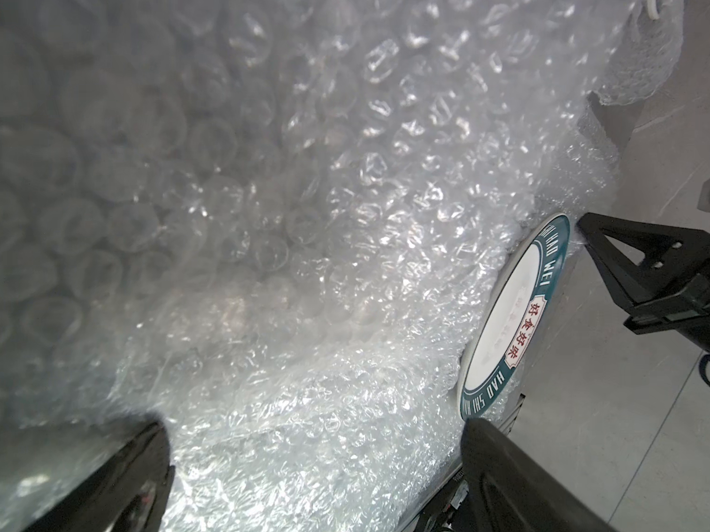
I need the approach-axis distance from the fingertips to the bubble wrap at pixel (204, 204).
0.01 metres.
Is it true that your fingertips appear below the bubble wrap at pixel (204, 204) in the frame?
Yes.
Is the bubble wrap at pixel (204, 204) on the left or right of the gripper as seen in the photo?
Left.
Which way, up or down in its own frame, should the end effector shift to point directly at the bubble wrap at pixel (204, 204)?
Up.
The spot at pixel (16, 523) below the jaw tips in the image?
Yes.
